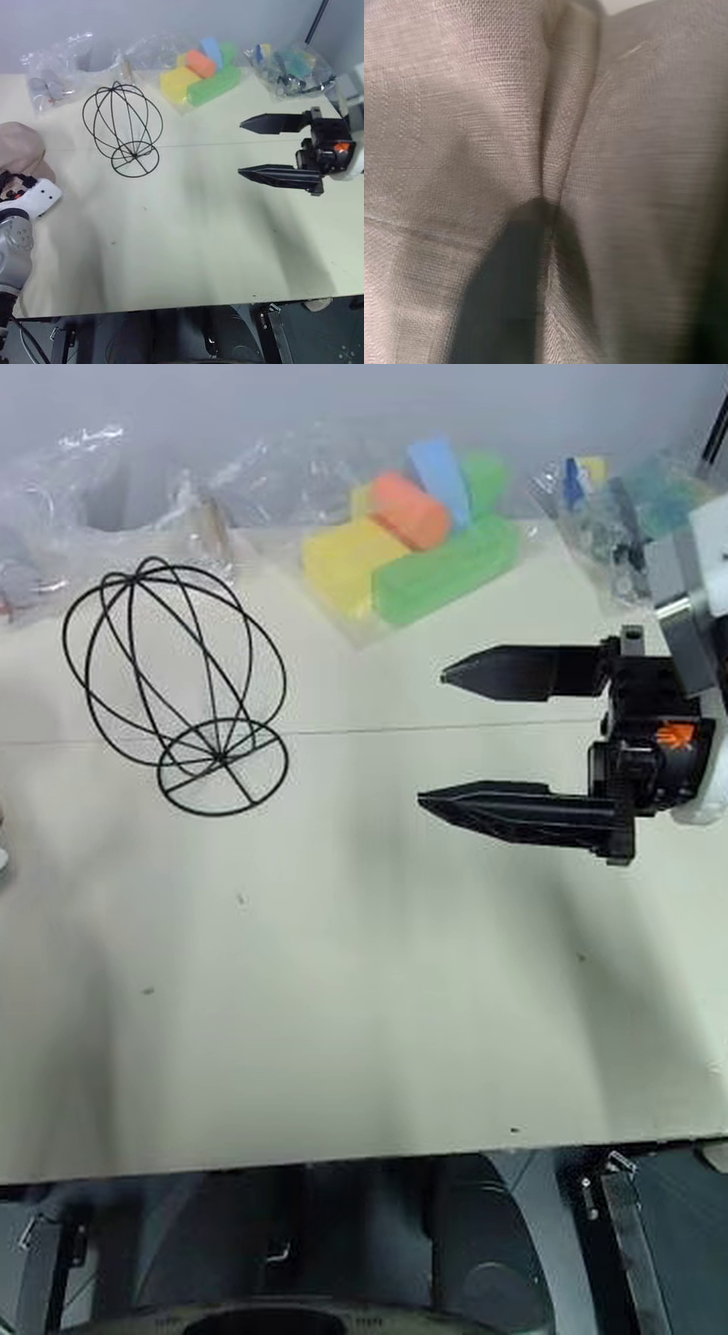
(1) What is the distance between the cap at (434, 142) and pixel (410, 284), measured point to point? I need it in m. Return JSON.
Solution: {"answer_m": 0.043}
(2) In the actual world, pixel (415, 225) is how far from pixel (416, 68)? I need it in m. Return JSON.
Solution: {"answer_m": 0.050}
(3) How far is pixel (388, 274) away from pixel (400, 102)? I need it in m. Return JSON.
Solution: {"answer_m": 0.055}
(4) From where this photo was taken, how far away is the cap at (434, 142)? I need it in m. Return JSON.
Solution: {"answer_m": 0.110}
